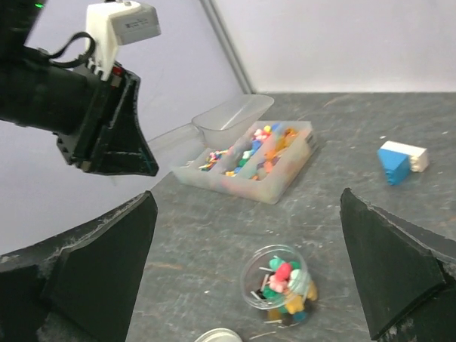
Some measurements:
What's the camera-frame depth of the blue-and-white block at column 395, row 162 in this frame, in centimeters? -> 48.0 cm
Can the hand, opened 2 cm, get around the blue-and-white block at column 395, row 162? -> no
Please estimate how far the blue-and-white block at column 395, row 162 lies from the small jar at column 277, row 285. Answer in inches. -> 9.8 in
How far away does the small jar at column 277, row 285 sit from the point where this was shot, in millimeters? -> 397 mm
